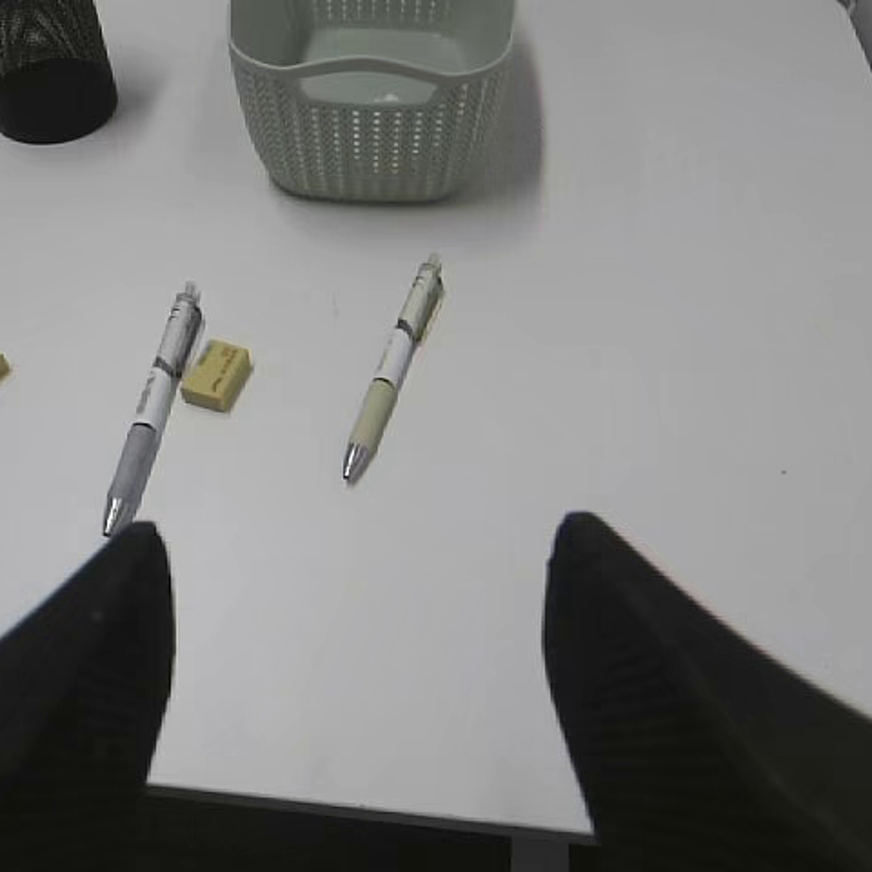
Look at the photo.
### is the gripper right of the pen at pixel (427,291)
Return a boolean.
false

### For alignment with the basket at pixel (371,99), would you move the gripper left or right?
right

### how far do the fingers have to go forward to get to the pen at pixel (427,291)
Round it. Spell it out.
thirty-three centimetres

